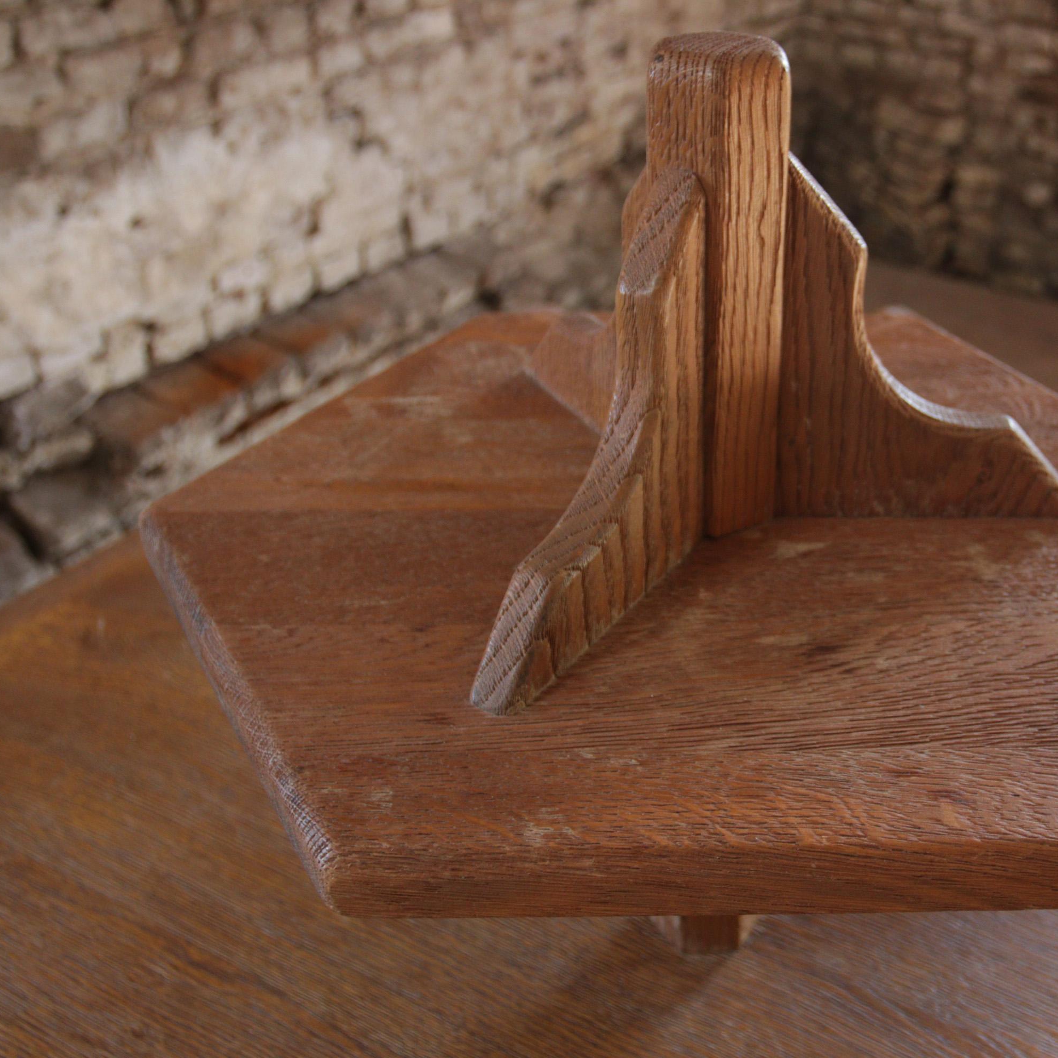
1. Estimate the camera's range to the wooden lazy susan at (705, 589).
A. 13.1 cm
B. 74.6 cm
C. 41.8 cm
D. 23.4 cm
B
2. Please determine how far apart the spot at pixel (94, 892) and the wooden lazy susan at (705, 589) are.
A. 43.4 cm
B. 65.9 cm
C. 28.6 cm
A
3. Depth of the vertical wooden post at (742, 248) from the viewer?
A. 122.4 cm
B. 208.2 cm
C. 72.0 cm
C
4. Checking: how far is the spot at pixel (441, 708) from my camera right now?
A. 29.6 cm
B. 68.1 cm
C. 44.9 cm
B
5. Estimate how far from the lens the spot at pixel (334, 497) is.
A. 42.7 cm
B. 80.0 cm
B
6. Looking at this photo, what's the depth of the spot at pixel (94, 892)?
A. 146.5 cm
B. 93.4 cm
B
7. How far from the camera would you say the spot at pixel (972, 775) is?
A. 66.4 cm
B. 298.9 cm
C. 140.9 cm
A
